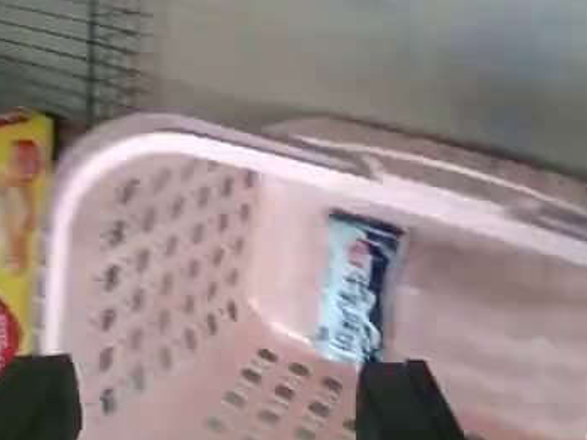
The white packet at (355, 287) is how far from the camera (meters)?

Around 0.38 m.

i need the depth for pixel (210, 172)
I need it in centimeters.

Estimated at 34 cm.

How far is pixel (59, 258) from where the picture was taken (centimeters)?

It's 26 cm away.

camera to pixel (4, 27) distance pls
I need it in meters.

It's roughly 0.45 m from the lens.

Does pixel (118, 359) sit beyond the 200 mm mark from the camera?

Yep

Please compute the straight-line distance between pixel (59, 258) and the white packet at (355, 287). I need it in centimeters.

Roughly 18 cm in a straight line.

